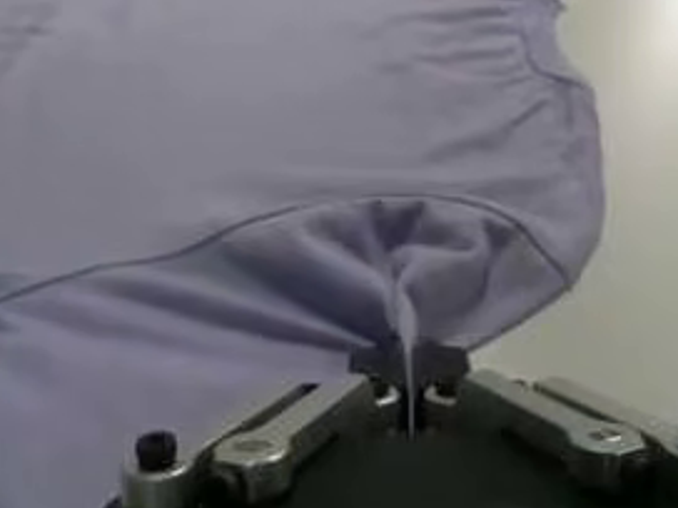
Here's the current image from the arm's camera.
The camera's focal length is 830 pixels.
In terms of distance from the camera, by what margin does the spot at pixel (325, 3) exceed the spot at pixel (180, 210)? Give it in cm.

~15.3 cm

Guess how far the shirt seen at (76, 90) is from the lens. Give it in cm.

~36.4 cm

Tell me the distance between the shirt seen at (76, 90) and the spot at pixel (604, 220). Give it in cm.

~22.8 cm

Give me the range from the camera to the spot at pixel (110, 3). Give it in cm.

~44.7 cm

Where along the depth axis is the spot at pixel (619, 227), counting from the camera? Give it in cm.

~28.0 cm

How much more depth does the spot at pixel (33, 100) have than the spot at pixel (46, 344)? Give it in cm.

~9.0 cm

